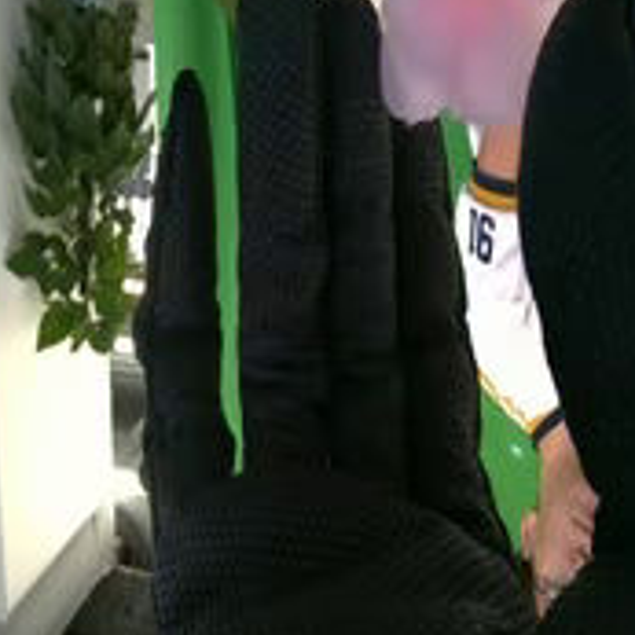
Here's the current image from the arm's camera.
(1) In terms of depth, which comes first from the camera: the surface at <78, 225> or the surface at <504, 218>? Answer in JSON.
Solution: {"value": "surface at <504, 218>"}
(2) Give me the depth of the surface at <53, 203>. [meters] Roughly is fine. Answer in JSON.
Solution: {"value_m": 2.58}
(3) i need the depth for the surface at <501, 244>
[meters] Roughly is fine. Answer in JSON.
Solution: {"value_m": 0.70}
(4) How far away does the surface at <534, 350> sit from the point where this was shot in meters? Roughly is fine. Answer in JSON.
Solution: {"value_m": 0.75}
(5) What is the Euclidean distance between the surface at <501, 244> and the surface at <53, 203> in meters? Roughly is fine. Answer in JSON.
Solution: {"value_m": 2.76}
